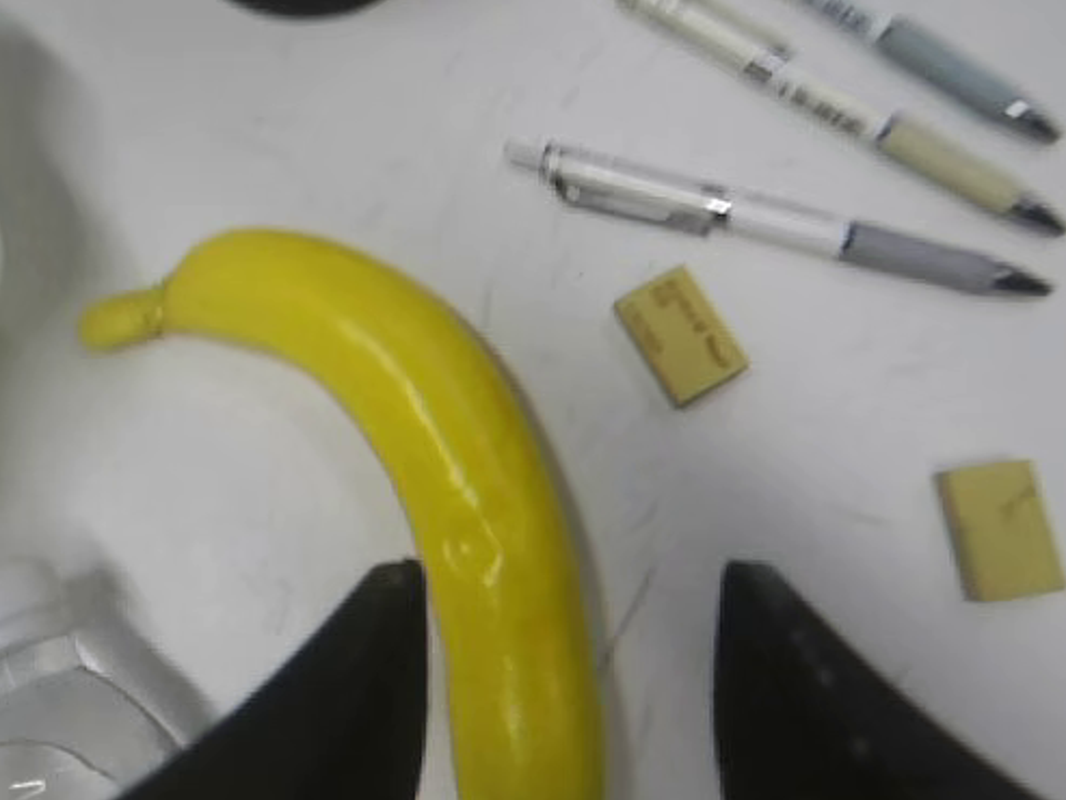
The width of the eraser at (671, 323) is 0.8 in.
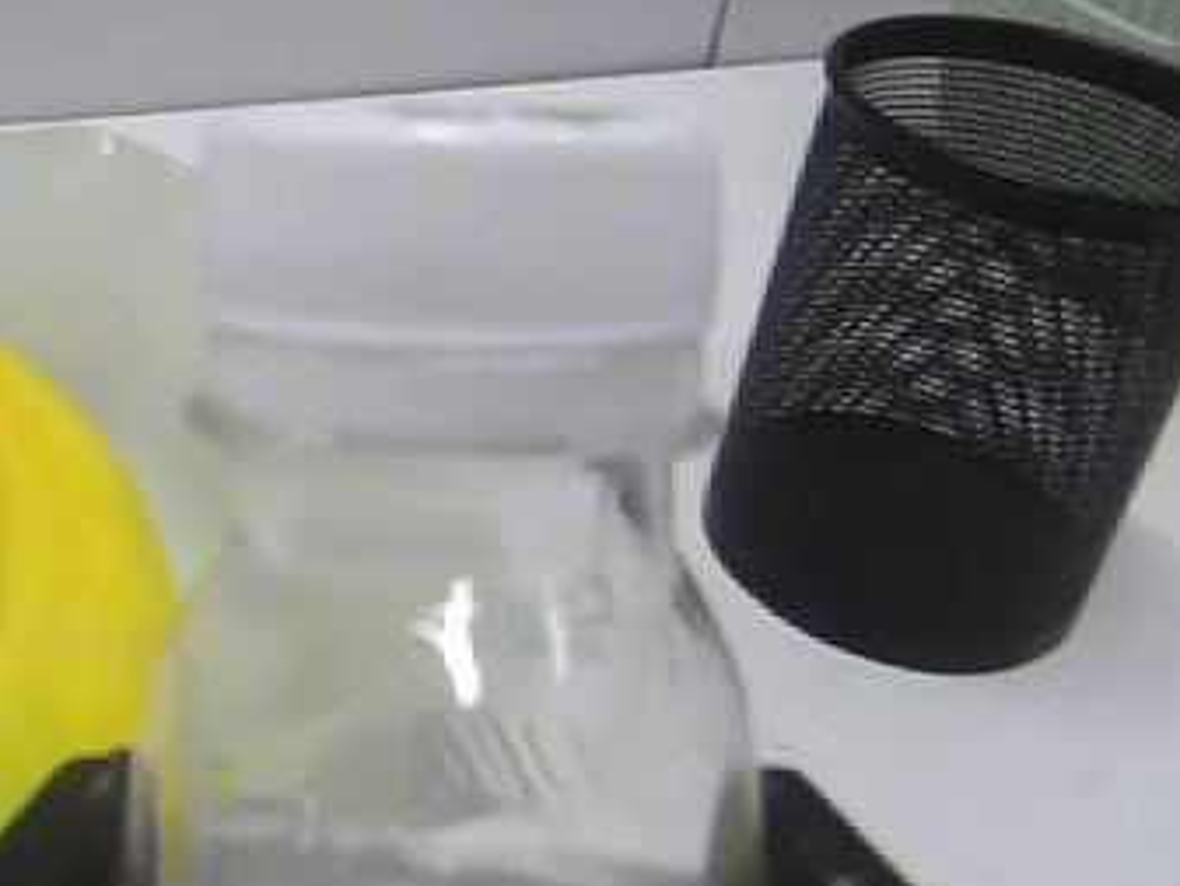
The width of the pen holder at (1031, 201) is 2.9 in.
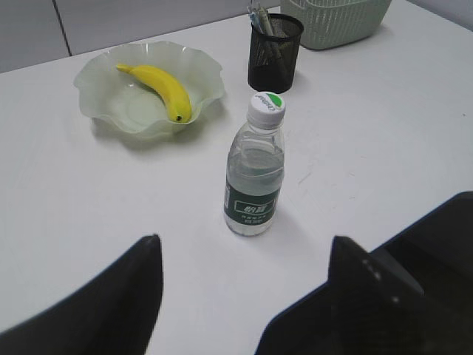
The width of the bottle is 2.1 in.
